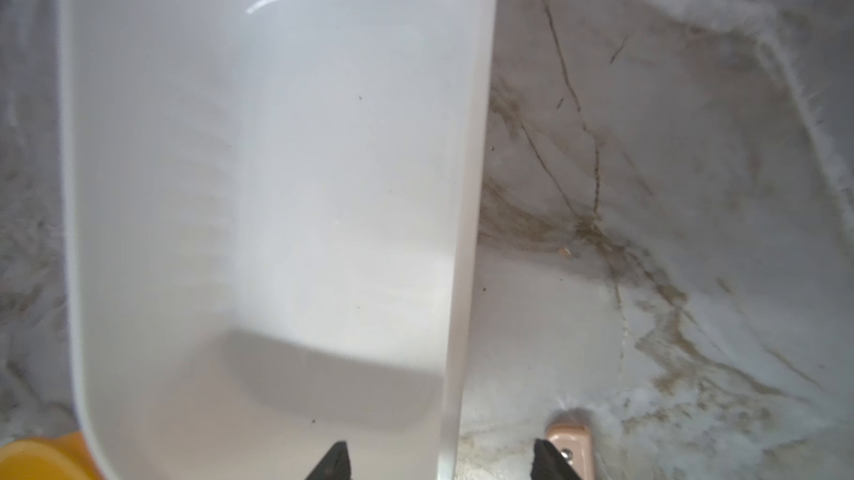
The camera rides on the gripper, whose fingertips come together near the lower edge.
Exercise: find the lateral displacement from the fingertips to the white box at pixel [268, 195]. Measure in centimeters.
left by 10.3 cm
if the hand moves 7.3 cm straight ahead, does it still fall short of the white box at pixel [268, 195]
Reply YES or NO.
YES
Should the gripper go up or down in the onboard camera view so it's aimed squarely at the white box at pixel [268, 195]?
up
